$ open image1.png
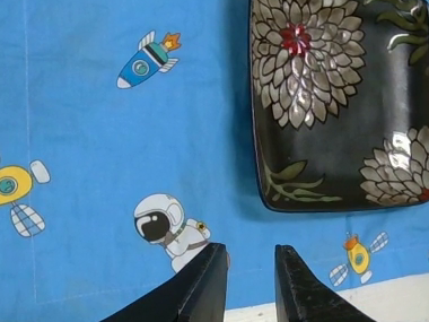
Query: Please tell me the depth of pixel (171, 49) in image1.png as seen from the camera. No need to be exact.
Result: 0.33 m.
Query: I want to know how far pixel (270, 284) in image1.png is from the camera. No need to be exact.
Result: 0.35 m.
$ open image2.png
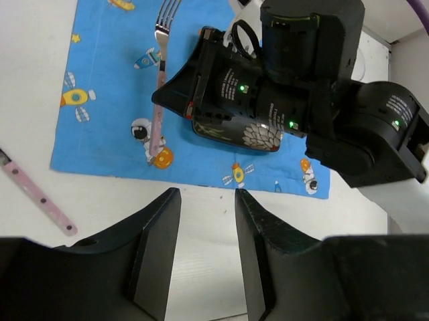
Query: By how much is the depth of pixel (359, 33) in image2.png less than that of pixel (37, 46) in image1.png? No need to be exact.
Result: 0.11 m.
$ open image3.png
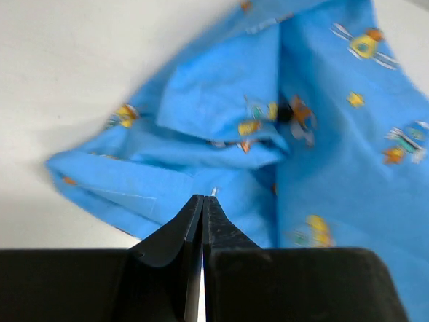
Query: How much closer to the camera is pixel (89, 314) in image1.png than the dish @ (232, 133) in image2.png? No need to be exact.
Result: 0.17 m.
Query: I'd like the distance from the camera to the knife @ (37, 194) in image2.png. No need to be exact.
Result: 0.32 m.
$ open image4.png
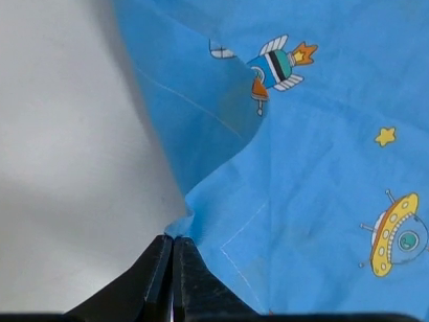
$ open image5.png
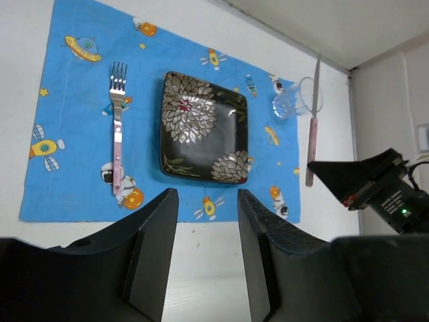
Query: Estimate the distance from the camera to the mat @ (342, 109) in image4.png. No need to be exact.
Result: 0.25 m.
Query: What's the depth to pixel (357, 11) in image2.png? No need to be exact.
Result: 0.18 m.
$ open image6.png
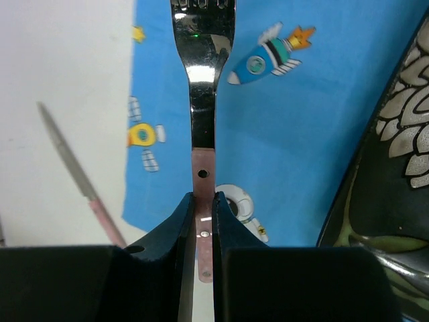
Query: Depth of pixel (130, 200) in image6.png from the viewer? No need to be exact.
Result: 0.26 m.
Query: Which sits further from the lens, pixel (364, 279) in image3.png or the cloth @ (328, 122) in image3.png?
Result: The cloth @ (328, 122) in image3.png.
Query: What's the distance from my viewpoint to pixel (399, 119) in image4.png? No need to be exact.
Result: 0.26 m.
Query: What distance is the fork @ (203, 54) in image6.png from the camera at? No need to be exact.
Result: 0.10 m.
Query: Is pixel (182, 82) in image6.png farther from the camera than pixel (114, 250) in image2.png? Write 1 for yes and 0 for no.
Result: 1
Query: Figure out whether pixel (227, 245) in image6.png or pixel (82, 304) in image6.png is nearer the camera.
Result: Pixel (82, 304) in image6.png.
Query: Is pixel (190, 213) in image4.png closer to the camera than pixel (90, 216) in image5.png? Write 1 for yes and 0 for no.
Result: 1
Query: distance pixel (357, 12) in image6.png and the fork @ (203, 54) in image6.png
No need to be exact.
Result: 0.09 m.
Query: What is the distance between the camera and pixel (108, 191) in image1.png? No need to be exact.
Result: 0.30 m.
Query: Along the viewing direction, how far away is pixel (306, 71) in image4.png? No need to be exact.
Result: 0.24 m.
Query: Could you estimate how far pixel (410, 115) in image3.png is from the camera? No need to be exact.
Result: 0.23 m.
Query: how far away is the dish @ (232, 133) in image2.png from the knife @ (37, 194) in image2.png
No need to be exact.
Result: 0.30 m.
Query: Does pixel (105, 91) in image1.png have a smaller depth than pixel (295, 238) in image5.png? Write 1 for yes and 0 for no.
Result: 0
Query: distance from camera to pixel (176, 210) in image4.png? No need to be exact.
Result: 0.23 m.
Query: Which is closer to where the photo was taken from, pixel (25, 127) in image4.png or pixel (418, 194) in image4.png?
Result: Pixel (25, 127) in image4.png.
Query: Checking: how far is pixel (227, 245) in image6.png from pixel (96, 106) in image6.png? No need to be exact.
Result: 0.22 m.
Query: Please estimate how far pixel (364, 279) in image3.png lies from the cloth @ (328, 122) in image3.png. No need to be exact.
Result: 0.23 m.
